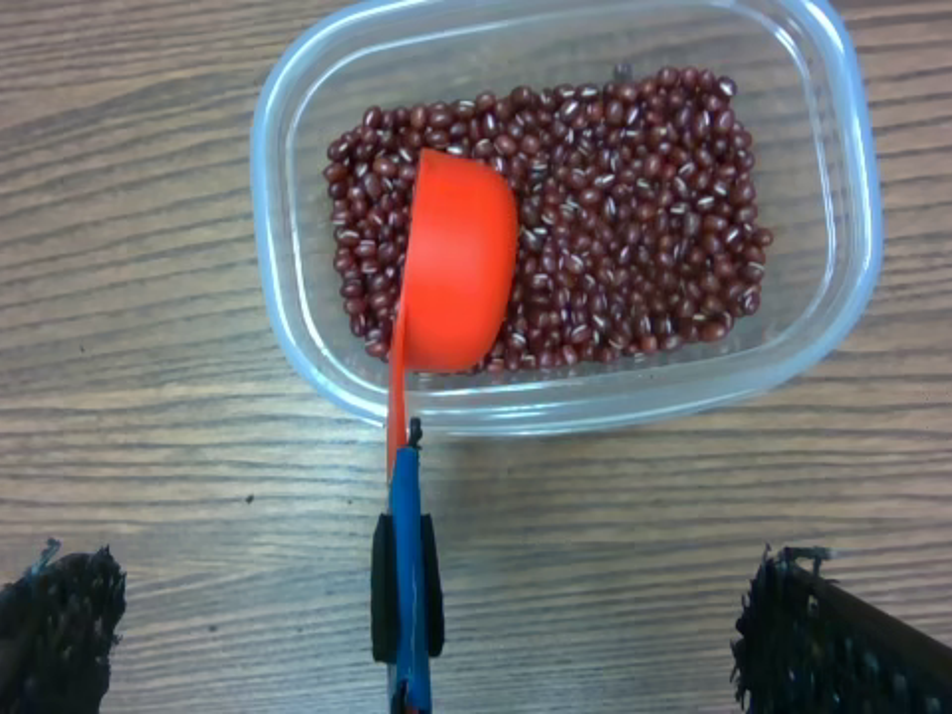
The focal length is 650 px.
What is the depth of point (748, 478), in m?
0.231
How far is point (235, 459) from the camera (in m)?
0.244
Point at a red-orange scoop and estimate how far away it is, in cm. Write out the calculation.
Pixel: (465, 219)
Opposite edges: (398, 310), (498, 325)
Size in the image = √((498 − 398)² + (325 − 310)²) = 101 px
True size ≈ 2.7 cm
Distance = focal length × true size ÷ size in the image = 650 × 2.7 ÷ 101 = 17.4 cm
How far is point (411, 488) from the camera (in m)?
0.129
